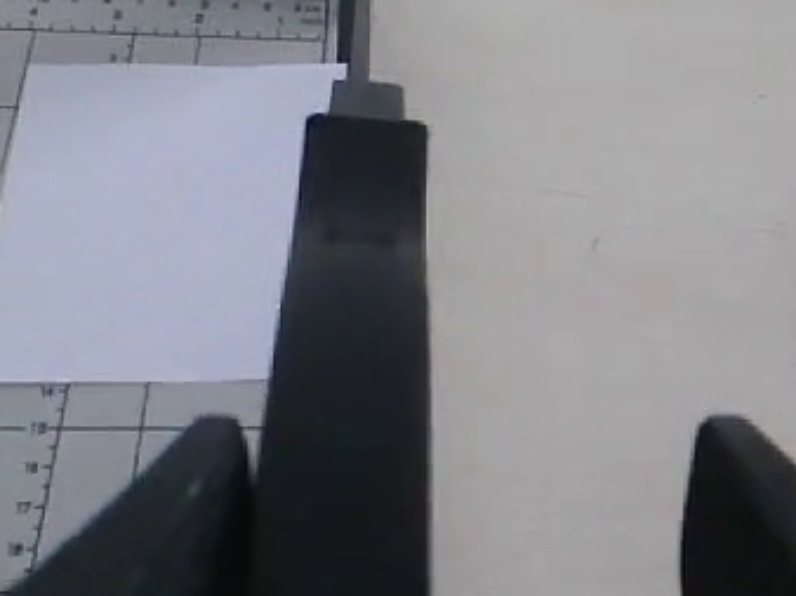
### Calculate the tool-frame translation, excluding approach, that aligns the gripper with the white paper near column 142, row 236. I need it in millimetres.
93 mm to the left, 55 mm down.

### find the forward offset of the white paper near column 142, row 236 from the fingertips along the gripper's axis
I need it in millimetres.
203 mm.

